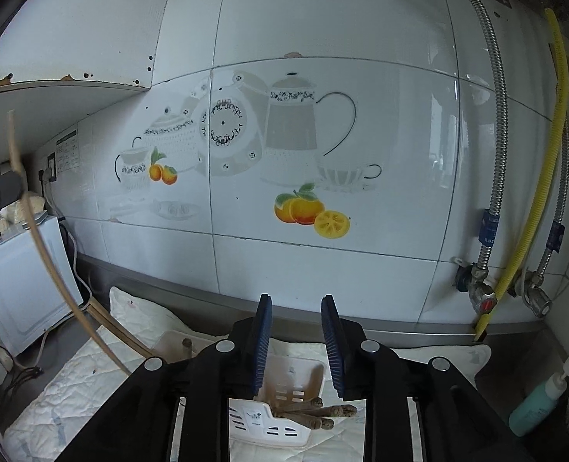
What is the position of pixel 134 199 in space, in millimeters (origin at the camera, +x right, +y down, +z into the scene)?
(-278, -61, 379)

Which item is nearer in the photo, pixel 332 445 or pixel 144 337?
pixel 332 445

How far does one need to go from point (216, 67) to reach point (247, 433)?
1.592ft

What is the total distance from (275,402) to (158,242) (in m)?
0.33

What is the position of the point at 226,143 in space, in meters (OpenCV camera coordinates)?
(-0.080, -0.119, 0.304)

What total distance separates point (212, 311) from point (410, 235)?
329 millimetres

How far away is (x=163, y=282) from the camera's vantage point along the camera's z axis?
412mm

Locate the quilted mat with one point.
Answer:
(81, 386)

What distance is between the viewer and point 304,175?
29.2 cm

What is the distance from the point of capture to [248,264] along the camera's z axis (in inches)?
14.03

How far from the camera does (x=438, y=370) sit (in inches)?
2.23

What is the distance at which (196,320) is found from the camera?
39.3cm

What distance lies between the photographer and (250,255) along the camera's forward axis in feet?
1.15

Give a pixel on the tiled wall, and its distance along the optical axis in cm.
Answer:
(333, 134), 26.6 cm

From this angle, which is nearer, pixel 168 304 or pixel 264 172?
pixel 264 172

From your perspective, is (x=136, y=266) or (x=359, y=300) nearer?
(x=359, y=300)

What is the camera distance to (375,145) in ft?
0.84

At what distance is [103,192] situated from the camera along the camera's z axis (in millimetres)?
401

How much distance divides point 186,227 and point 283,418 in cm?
30.8
